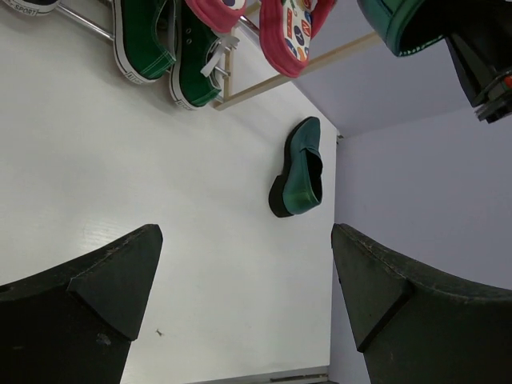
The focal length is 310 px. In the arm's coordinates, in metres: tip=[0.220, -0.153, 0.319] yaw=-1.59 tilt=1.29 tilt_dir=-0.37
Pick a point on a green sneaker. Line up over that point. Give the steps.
Green sneaker: at (194, 84)
Where the gripper would land: (36, 255)
Offset right in the image: about 0.141 m
Offset up in the image: about 0.250 m
Image right, in the arm's axes = (cos(yaw), sin(yaw)) = (cos(-1.59), sin(-1.59)) = (-0.019, -1.000)
Image up, in the arm's axes = (-sin(yaw), cos(yaw)) = (1.000, -0.019)
Move = offset right * image right + offset up * image up = 0.141 * (-0.019, -1.000) + 0.250 * (1.000, -0.019) = (0.247, -0.146) m
Target = tip + move = (0.220, -0.153) + (0.247, -0.146) = (0.467, -0.299) m
Distance to move = sqrt(0.247^2 + (-0.146)^2) = 0.287 m
Lined up to begin with (within 0.02 m)? 0.287 >= 0.02, so no
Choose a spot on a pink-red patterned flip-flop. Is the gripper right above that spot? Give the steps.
Pink-red patterned flip-flop: at (219, 15)
Where the gripper would land: (36, 255)
Offset right in the image: about 0.061 m
Offset up in the image: about 0.226 m
Image right, in the arm's axes = (cos(yaw), sin(yaw)) = (cos(-1.59), sin(-1.59)) = (-0.019, -1.000)
Image up, in the arm's axes = (-sin(yaw), cos(yaw)) = (1.000, -0.019)
Move = offset right * image right + offset up * image up = 0.061 * (-0.019, -1.000) + 0.226 * (1.000, -0.019) = (0.225, -0.065) m
Target = tip + move = (0.220, -0.153) + (0.225, -0.065) = (0.445, -0.218) m
Distance to move = sqrt(0.225^2 + (-0.065)^2) = 0.234 m
Lined up (within 0.02 m)? 0.234 >= 0.02, so no
